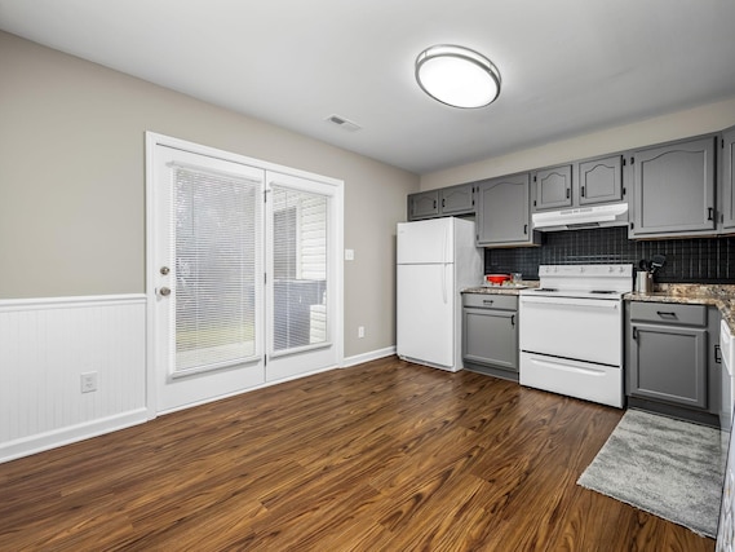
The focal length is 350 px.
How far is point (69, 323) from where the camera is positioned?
2.17 meters

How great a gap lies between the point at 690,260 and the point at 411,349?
2.64 m

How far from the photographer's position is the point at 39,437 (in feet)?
6.75

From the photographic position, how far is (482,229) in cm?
393

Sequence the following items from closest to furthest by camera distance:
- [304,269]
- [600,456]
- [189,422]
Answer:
[600,456], [189,422], [304,269]

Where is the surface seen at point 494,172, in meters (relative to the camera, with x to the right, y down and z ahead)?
(1.47, -1.21, 4.15)

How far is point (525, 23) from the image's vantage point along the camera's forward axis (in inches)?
77.3

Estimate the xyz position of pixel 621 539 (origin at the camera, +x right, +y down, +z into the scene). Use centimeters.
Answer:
(102, 106, 144)

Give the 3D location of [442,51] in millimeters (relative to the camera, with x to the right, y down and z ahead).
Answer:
(450, -1359, 2143)

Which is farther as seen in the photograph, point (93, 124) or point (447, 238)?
point (447, 238)

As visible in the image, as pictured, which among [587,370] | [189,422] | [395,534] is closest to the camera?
[395,534]

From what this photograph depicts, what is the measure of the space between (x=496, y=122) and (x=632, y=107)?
1.04 m

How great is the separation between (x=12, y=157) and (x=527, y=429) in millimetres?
3602

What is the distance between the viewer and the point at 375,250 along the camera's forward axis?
4.24 metres

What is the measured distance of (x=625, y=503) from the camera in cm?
166

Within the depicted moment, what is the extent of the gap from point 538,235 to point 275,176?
105 inches

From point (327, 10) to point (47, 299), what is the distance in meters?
2.32

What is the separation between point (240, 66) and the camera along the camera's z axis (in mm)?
2353

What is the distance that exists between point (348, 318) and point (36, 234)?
266 cm

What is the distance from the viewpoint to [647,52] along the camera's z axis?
7.22 ft

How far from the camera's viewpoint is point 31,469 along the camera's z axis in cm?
188

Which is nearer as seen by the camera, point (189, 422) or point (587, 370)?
point (189, 422)

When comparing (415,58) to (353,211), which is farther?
(353,211)
